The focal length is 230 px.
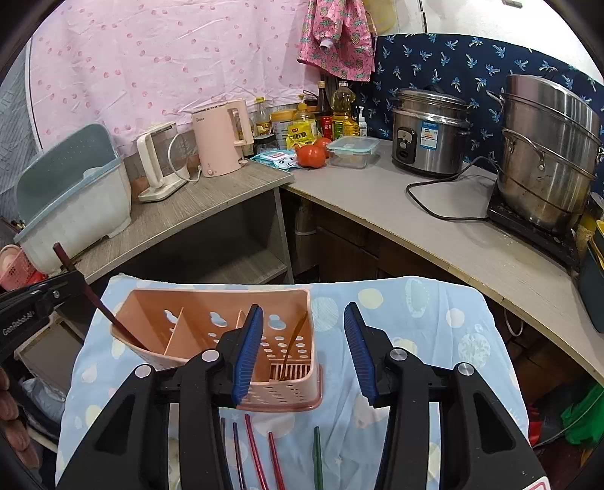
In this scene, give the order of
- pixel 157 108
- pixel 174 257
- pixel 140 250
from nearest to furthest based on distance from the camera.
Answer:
pixel 140 250 < pixel 157 108 < pixel 174 257

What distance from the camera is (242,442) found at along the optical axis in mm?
191

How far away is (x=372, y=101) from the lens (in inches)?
35.29

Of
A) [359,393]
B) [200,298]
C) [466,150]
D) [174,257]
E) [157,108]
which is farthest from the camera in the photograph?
[174,257]

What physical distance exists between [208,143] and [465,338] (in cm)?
77.7

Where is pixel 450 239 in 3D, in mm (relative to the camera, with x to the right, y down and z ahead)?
(280, -26, 385)

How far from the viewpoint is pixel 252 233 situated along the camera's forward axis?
969 mm

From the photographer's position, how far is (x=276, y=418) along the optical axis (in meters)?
0.21

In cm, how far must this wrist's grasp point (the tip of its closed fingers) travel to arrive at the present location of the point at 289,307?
5.8

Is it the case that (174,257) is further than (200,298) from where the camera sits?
Yes

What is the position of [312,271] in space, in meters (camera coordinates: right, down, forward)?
(0.036, 0.079, 1.008)

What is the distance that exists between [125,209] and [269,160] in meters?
0.46

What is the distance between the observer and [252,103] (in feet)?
2.58

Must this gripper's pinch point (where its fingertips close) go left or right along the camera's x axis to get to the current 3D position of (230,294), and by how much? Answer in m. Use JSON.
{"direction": "left", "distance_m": 0.061}

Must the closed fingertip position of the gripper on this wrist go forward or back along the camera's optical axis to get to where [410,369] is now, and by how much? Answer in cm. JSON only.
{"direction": "back", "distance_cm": 6.6}

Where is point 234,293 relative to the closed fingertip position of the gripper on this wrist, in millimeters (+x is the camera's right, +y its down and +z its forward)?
(-57, -5, 53)

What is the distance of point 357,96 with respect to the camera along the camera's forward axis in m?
0.95

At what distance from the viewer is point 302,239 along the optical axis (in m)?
0.87

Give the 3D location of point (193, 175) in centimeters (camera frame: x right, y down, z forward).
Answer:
(-39.0, -27.8, 73.0)

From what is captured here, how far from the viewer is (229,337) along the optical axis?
0.293 ft

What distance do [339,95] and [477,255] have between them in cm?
71.9

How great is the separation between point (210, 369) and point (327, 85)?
3.411 feet

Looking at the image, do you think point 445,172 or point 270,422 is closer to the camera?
point 270,422

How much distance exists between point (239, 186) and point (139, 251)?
0.30 meters

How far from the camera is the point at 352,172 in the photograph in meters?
0.66

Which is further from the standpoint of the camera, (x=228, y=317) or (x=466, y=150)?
(x=466, y=150)

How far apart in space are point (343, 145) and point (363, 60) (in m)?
0.49
